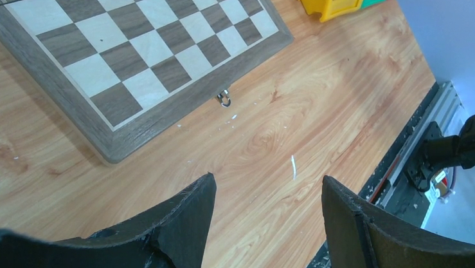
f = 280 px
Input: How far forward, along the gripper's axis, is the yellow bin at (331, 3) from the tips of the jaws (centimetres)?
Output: About 36.4 centimetres along the axis.
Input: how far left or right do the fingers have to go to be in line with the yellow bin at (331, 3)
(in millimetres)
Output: 97 millimetres to the right, more or less.
